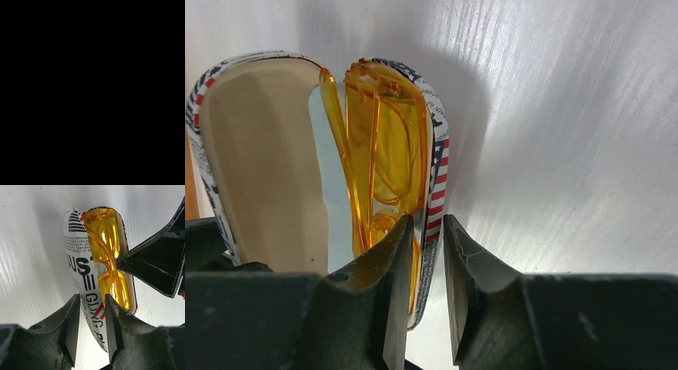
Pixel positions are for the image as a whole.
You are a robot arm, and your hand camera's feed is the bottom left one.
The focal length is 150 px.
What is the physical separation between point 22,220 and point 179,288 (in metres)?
0.177

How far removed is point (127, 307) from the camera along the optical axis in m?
0.202

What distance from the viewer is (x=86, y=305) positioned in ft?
0.457

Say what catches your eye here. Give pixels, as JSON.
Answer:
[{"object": "glasses case", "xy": [78, 275]}]

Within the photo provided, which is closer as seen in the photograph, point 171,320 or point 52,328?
point 52,328

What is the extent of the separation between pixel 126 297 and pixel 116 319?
121 millimetres

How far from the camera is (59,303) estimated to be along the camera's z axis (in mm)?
201

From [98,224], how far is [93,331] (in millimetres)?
117

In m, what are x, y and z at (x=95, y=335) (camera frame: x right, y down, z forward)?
(0.003, 0.060, 0.156)

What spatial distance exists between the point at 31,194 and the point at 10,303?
0.413 feet

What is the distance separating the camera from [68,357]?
0.256 ft

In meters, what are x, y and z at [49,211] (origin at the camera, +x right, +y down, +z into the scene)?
(-0.049, -0.075, 0.171)

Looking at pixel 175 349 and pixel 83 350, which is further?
pixel 83 350

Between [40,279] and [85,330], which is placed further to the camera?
[85,330]

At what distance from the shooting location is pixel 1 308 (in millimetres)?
174

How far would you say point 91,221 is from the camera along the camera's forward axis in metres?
0.168

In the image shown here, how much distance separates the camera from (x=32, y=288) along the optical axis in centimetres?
18.2

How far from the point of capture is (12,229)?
0.161 metres
